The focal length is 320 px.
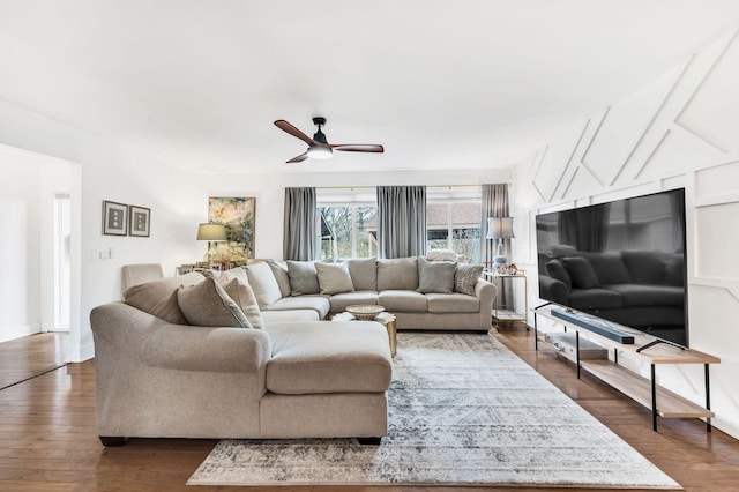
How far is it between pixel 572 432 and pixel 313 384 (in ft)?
5.15

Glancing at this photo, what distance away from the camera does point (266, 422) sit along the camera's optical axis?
1779mm

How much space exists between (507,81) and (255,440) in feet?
9.73

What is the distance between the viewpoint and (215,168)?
4980 millimetres

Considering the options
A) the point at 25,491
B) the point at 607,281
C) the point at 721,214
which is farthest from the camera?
the point at 607,281

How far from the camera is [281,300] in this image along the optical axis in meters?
4.01

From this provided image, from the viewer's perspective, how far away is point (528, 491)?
1491 millimetres

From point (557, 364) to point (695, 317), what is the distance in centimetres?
120

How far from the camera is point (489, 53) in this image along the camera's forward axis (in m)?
2.06

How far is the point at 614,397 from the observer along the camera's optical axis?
93.8 inches

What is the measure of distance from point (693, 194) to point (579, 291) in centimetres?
111

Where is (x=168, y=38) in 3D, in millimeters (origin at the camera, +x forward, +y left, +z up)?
(1878, 1176, 1209)

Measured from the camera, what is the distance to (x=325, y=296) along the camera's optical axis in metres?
4.35

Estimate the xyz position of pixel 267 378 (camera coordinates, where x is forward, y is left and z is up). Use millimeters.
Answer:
(1785, 567, -733)

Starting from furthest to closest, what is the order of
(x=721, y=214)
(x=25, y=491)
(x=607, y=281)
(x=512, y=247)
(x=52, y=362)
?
(x=512, y=247) → (x=52, y=362) → (x=607, y=281) → (x=721, y=214) → (x=25, y=491)

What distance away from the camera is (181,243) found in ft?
16.4

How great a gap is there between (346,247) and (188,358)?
3.82 m

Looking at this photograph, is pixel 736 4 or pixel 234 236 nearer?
pixel 736 4

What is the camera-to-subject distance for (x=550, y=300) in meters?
3.36

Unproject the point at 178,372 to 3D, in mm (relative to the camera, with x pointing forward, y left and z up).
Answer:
(1781, 1058, -700)

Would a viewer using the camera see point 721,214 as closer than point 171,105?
Yes

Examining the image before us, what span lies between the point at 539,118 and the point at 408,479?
3224mm

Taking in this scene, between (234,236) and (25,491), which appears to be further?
(234,236)
